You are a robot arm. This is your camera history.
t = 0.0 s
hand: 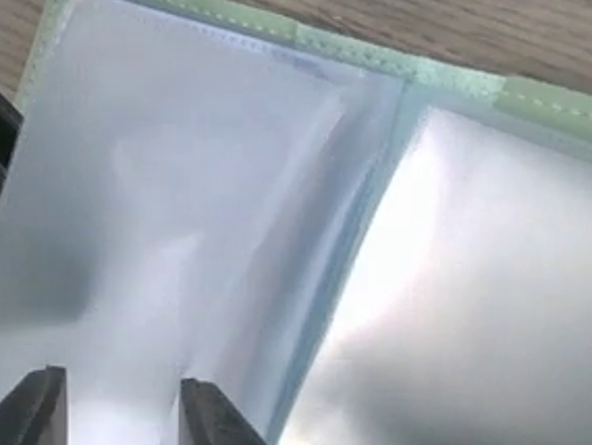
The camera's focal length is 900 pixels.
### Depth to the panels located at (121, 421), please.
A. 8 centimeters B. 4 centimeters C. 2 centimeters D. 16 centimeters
D

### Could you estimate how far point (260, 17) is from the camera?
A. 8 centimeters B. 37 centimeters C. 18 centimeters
C

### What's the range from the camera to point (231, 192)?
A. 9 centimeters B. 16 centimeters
B

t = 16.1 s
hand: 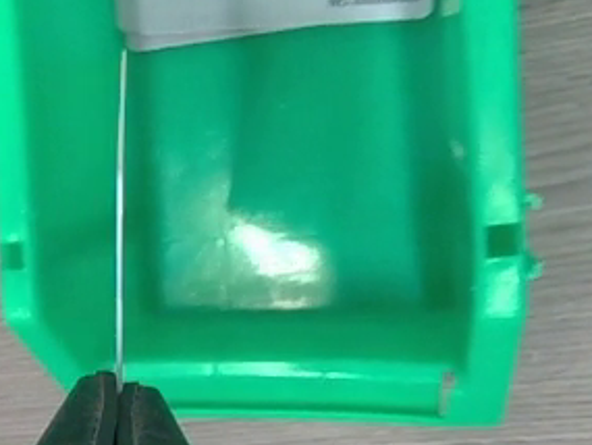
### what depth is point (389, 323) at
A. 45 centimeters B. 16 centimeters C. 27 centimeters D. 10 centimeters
C

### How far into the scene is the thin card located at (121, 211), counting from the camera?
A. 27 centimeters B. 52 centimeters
A

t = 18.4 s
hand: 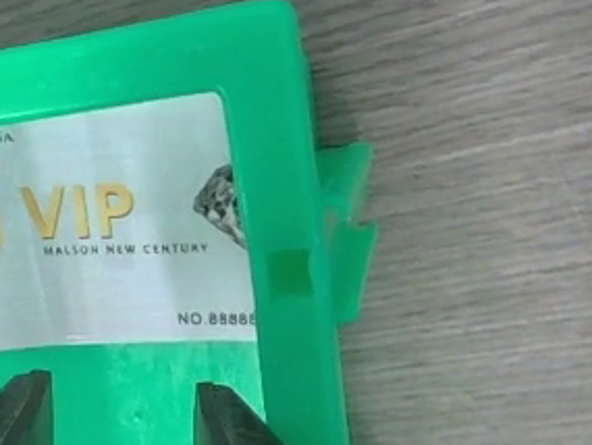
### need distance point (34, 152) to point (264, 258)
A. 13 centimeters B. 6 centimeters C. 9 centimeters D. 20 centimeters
C

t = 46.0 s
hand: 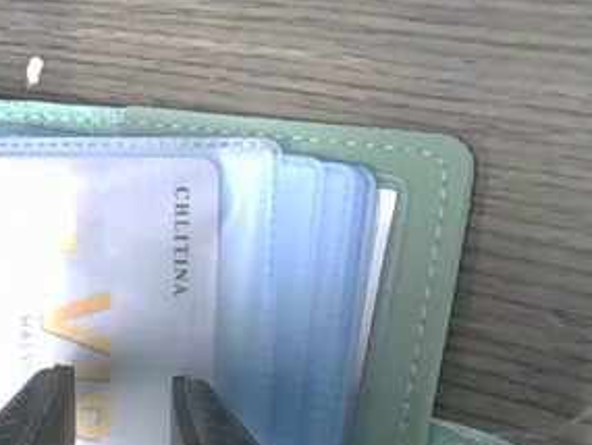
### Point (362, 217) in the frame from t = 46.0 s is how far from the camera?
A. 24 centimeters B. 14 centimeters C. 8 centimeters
B

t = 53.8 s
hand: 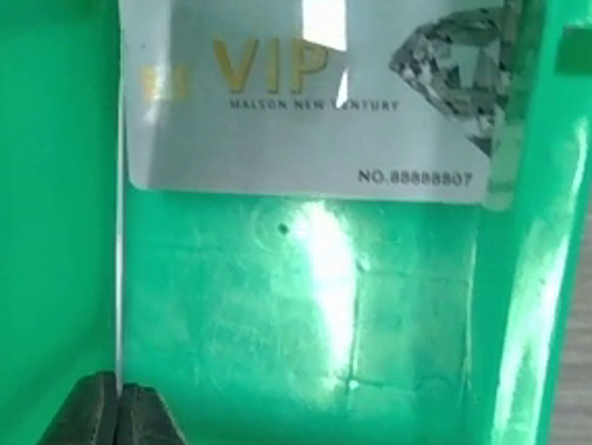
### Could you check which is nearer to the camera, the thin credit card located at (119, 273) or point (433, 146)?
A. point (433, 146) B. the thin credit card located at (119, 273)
A

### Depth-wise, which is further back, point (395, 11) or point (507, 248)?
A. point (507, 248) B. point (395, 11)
B

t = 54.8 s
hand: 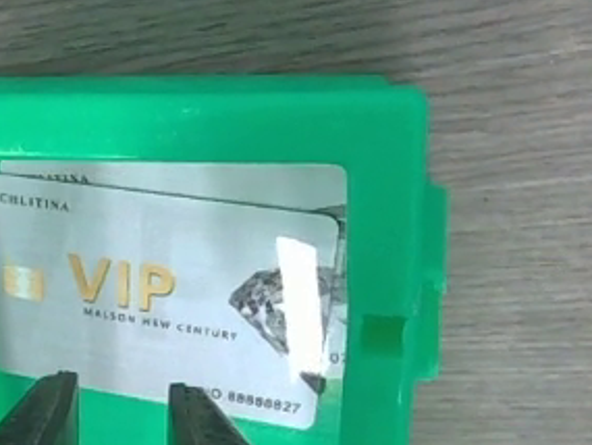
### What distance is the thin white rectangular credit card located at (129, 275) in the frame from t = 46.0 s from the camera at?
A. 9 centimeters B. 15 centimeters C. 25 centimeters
B

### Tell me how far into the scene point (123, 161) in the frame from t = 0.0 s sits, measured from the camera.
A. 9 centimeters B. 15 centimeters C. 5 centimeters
B

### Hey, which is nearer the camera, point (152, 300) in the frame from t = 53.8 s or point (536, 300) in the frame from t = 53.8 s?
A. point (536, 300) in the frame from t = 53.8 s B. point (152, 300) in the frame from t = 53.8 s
A

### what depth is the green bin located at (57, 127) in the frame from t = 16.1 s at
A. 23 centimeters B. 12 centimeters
A

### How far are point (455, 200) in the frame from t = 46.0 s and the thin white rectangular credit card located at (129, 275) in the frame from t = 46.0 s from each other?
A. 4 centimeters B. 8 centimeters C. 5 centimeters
C

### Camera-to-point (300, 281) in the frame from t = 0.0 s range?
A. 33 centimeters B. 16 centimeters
B

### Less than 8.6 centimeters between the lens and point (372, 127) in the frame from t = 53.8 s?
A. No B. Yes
A

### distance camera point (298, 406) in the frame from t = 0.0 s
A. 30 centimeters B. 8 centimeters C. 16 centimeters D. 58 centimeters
C

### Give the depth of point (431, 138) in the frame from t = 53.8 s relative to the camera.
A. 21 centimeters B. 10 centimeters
A

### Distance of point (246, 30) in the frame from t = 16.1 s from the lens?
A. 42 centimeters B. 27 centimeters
B

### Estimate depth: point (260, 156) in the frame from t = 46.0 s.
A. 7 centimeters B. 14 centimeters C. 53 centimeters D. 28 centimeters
B

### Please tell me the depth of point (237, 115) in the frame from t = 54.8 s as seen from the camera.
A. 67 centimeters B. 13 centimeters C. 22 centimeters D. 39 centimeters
B

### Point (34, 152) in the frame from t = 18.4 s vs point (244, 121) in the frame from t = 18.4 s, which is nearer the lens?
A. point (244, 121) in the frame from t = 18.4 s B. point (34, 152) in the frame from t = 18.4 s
A

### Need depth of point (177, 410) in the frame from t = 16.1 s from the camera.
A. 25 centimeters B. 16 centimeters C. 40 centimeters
A

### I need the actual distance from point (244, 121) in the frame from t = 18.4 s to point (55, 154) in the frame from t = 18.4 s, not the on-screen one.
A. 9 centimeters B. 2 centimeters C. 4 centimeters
A

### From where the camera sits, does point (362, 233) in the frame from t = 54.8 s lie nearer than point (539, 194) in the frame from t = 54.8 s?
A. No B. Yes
B

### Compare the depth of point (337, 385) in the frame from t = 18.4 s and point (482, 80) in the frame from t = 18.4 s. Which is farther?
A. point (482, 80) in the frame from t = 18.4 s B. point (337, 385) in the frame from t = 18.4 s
A

